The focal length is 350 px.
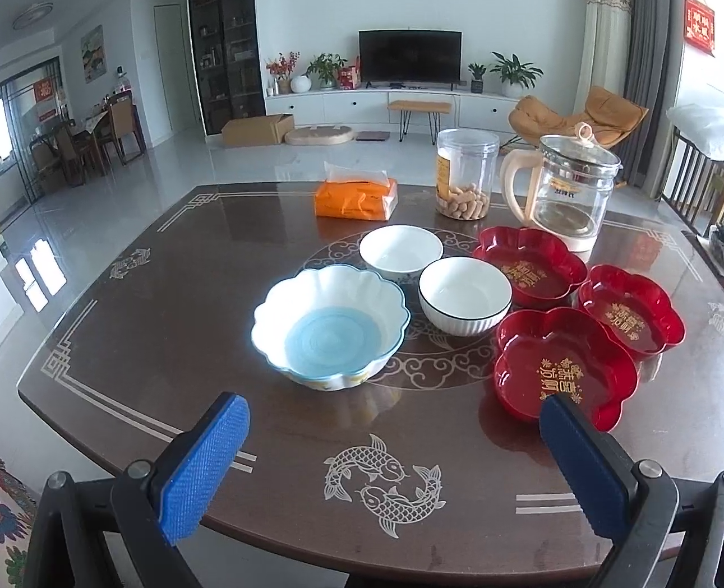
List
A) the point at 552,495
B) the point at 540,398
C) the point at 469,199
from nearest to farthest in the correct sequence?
the point at 552,495 → the point at 540,398 → the point at 469,199

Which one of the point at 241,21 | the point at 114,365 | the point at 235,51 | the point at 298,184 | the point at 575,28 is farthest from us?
the point at 235,51

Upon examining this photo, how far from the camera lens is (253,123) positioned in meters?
2.674

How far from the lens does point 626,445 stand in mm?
265

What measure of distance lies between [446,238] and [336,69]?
2.763 meters

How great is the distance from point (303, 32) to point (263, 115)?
899mm

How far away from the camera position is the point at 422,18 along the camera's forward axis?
2159 millimetres

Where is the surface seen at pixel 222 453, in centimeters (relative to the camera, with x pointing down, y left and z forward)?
(4.7, 4.3, 9.0)

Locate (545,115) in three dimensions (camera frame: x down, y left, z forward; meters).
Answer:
(-1.179, -1.175, 1.805)

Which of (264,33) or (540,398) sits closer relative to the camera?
(540,398)

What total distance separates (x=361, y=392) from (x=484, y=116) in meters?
2.801

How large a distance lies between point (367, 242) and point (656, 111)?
8.506 feet

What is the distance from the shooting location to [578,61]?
1.979 meters

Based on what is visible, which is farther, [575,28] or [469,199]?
[575,28]

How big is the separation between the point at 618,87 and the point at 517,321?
9.093 feet

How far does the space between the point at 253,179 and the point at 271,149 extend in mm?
628

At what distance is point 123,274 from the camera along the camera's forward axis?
573 mm

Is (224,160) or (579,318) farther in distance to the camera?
(224,160)

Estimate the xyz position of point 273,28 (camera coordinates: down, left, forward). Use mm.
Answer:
(-2436, 877, 2418)

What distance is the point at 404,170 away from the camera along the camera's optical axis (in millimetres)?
2144

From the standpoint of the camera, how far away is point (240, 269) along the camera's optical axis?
0.546 metres

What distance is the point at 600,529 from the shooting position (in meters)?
0.055

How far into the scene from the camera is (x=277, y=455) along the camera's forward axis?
0.311 m
